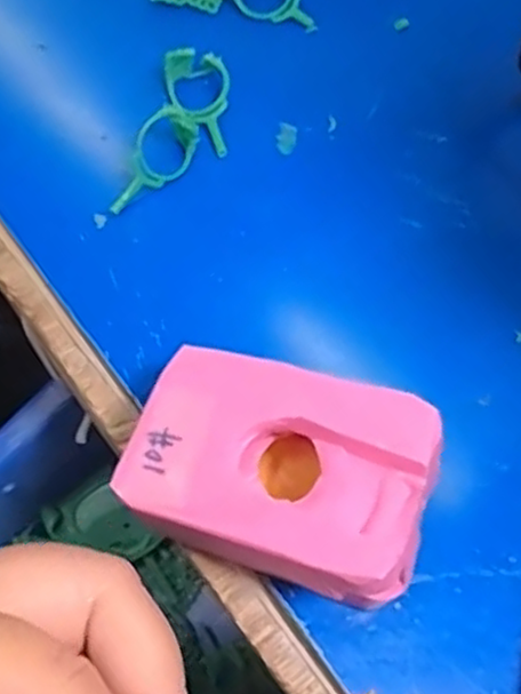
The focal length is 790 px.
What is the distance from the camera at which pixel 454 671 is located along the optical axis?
201mm

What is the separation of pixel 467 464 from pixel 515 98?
150 mm

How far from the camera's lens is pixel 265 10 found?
31.0 centimetres

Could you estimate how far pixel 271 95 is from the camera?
289 mm

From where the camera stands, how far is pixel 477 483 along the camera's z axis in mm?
226

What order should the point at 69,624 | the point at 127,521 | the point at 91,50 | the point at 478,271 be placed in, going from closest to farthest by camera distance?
the point at 69,624, the point at 478,271, the point at 91,50, the point at 127,521

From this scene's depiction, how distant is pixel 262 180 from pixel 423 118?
2.60 inches

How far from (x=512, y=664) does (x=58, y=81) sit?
0.240 m

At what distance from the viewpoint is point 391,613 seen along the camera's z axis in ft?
0.677

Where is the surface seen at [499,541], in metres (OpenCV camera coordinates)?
(0.064, 0.052, 0.219)

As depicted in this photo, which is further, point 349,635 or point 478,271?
point 478,271

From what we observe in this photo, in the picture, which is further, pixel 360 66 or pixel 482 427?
pixel 360 66

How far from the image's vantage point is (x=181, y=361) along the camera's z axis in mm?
204

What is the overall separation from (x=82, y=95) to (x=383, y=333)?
140 millimetres

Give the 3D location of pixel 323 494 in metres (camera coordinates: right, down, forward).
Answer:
(0.014, 0.034, 0.183)

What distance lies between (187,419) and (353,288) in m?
0.087

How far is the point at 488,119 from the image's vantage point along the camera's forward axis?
29.6 centimetres

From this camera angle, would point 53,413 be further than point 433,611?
Yes

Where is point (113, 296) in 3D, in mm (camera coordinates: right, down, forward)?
(-46, -16, 245)

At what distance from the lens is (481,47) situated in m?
0.315

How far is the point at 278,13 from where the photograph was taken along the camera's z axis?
0.309m

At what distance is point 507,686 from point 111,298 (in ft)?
0.501

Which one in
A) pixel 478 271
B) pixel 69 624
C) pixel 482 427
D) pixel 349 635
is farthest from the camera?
pixel 478 271
